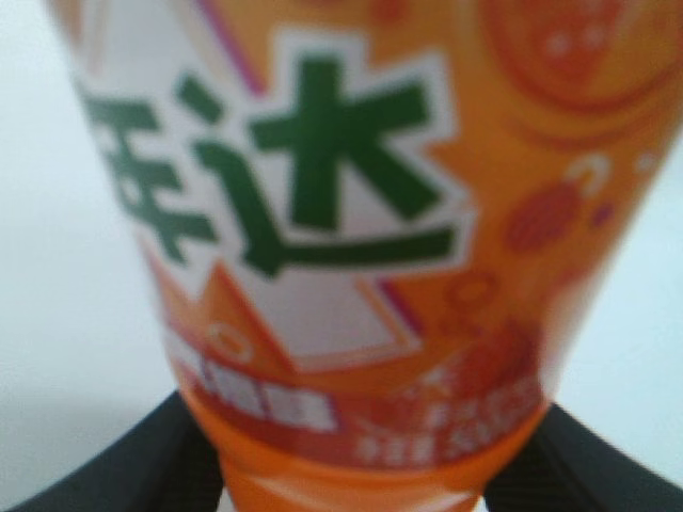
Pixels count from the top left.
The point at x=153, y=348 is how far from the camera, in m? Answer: About 0.191 m.
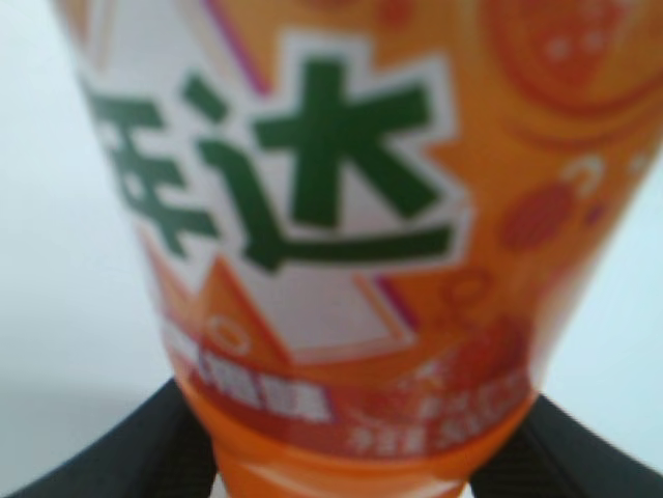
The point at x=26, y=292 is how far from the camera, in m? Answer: About 0.204 m.
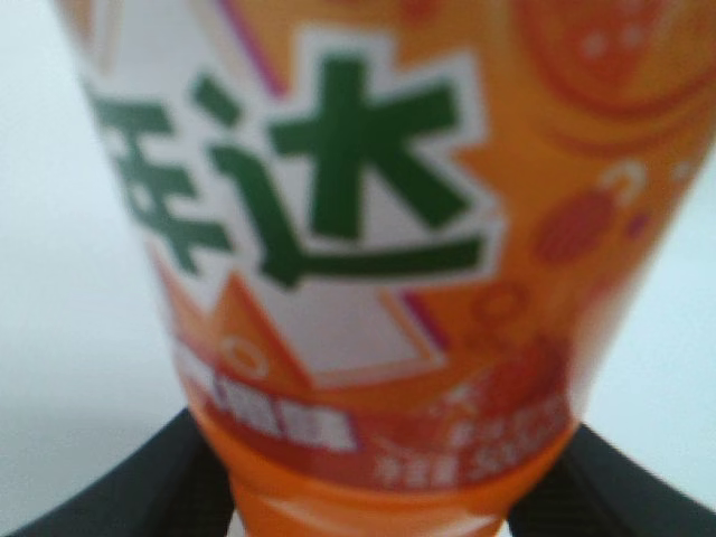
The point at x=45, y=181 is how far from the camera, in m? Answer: About 0.262 m.
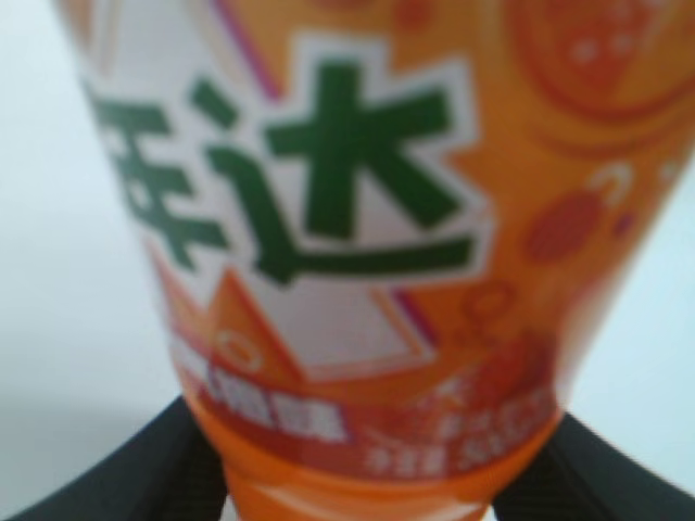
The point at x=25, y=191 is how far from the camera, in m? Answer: About 0.253 m.
